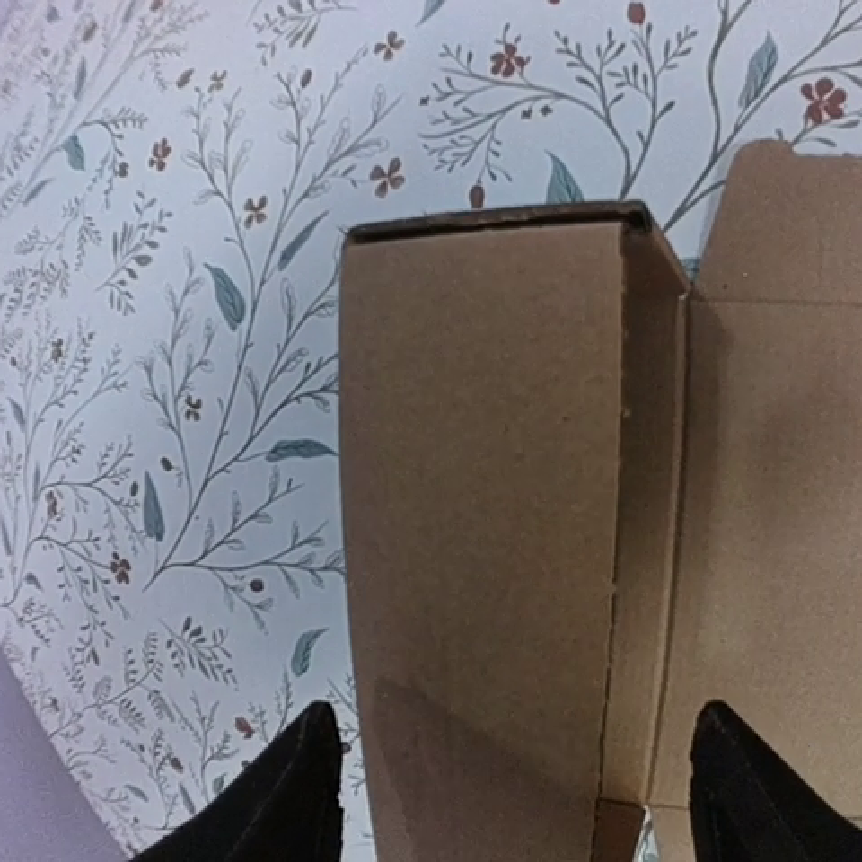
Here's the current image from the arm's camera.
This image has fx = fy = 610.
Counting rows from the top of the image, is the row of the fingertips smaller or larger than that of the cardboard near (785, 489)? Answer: larger
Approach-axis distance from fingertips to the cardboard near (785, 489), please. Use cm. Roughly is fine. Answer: around 8 centimetres
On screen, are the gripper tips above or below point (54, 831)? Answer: above
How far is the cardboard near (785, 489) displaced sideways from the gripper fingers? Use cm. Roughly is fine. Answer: right 8 centimetres
